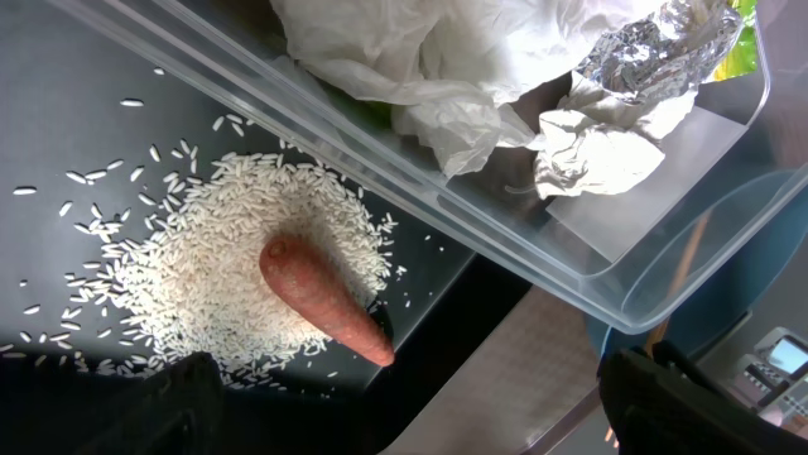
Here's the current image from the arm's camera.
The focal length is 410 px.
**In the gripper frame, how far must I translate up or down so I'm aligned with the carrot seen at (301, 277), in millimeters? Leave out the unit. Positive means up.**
-27

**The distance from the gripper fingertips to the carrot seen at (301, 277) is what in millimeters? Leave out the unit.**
98

